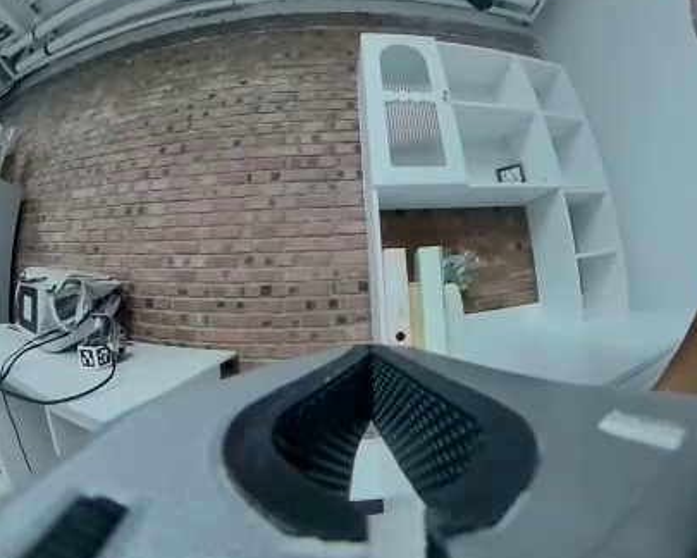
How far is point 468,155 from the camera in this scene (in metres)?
0.961

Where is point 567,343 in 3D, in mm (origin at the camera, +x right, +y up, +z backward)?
(862, -300, -868)

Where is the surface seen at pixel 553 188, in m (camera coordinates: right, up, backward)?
(0.745, 0.295, -0.747)

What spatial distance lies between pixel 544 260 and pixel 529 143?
485 millimetres

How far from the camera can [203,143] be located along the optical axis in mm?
998

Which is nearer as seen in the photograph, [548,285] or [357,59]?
[548,285]

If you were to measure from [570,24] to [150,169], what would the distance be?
97.86 inches

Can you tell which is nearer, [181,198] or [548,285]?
[548,285]

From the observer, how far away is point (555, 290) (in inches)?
33.89

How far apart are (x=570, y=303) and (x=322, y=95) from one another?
4.488 ft

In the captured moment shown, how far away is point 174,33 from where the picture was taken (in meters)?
0.993

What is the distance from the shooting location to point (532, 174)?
33.48 inches

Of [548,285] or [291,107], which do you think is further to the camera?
[291,107]

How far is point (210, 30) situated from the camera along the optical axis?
3.283 feet

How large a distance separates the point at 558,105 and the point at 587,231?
2.055ft

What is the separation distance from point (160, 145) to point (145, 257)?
54.2cm

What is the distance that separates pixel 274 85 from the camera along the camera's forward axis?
101.0cm

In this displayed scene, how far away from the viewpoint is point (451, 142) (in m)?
0.706

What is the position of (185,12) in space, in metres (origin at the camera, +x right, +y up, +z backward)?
(-0.981, 1.445, -0.855)

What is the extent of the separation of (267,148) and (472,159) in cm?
89.9

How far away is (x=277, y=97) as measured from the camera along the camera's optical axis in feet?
3.315
